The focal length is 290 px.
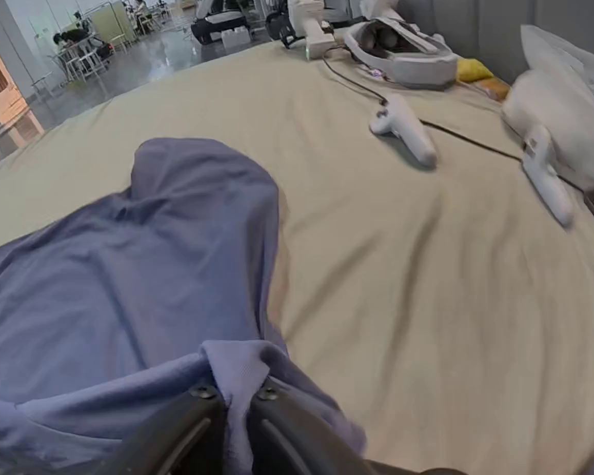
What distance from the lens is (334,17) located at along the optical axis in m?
2.024

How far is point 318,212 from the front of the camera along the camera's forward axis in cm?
31.1

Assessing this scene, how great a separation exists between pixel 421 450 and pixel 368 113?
1.447ft

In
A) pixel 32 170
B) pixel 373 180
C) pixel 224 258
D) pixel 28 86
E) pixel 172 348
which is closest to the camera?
pixel 172 348

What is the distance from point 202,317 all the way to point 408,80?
1.717 feet

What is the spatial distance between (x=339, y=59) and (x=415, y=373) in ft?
2.232

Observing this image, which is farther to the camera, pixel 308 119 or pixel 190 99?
pixel 190 99

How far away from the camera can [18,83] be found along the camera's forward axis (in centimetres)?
370.7

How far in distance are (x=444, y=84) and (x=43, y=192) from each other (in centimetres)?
84.5

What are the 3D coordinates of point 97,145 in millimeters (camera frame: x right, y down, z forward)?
(-435, -214, 523)

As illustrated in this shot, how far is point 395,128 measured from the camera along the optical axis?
14.53 inches

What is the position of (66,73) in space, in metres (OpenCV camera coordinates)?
(-4.599, -3.585, 4.109)

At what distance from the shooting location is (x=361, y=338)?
0.219m

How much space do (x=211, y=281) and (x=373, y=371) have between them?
161 millimetres

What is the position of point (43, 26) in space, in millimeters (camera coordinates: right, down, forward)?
(-5077, -4717, 3433)

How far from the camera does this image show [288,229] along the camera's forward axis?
29.9 cm

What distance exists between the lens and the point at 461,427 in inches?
6.47

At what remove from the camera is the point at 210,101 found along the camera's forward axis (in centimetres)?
55.4

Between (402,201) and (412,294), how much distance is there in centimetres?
11.1

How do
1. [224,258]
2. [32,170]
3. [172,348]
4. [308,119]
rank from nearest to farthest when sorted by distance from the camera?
[172,348] < [224,258] < [308,119] < [32,170]

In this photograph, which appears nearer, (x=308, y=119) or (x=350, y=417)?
(x=350, y=417)

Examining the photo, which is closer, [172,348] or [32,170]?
[172,348]

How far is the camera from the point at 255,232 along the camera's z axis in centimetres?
28.6
